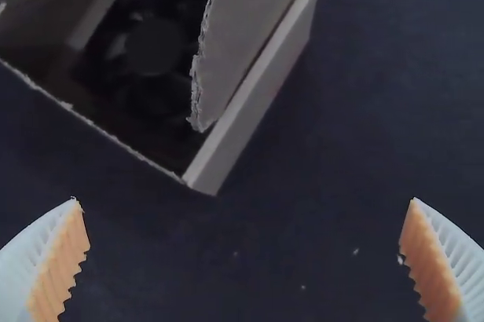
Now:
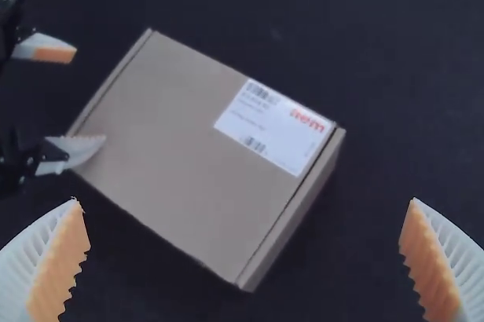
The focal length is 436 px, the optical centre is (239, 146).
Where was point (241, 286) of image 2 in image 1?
[191, 182]
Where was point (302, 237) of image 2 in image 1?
[273, 123]
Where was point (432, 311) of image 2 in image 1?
on the gripper
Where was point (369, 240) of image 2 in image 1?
[356, 127]
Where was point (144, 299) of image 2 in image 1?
[88, 213]
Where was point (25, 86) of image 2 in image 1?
out of view
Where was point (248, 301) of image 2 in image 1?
[211, 206]
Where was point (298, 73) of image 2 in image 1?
out of view
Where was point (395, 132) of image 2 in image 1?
[379, 2]
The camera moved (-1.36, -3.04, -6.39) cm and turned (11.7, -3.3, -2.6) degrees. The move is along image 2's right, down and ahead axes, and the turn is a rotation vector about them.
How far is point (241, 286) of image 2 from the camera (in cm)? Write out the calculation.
In image 1: (191, 182)
Lens distortion: too large to triangulate
Depth by eye ≈ 25.4 cm
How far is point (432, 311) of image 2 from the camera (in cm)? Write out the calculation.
In image 1: it moves with the camera, so can't triangulate
Depth by eye ≈ 9.9 cm
